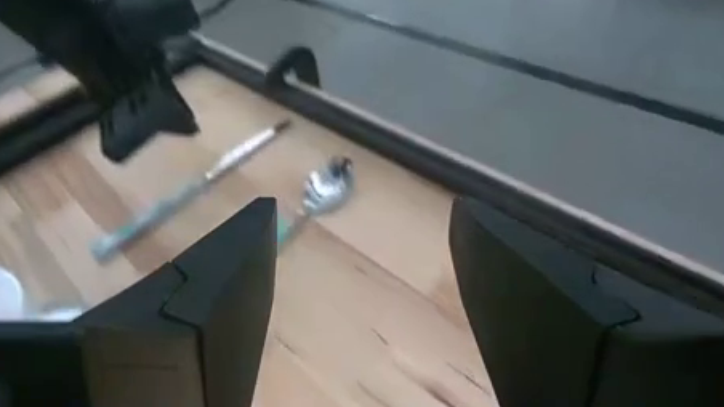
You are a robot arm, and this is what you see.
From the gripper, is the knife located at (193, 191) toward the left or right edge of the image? left
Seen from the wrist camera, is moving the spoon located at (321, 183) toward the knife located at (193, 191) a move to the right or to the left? left
